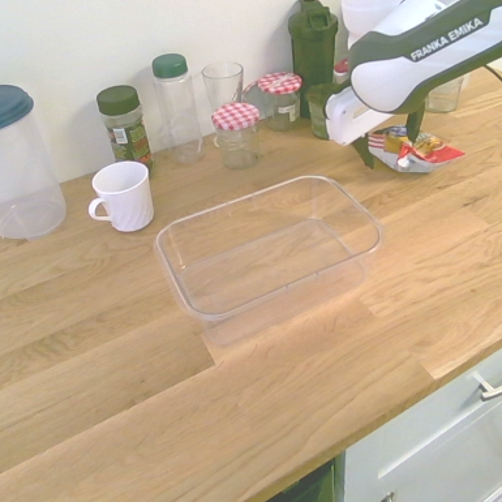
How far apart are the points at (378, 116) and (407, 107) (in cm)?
20.3
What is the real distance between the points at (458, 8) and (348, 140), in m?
0.32
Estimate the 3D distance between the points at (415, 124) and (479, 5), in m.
0.40
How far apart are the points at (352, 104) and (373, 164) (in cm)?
15.2
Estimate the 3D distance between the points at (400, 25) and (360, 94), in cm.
8.2
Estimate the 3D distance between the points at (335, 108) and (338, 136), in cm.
4.3
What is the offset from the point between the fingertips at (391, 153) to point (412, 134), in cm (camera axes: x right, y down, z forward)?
3.2, -2.9, -0.9
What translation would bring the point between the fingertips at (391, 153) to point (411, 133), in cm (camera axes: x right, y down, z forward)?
3.0, -3.1, -0.8
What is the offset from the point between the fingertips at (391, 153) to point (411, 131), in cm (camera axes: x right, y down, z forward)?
2.9, -3.5, -1.3
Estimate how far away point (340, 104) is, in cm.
70.0
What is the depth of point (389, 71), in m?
0.52
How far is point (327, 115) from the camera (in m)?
0.71
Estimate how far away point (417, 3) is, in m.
0.55
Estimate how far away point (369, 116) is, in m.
0.73
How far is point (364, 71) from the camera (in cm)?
54.0
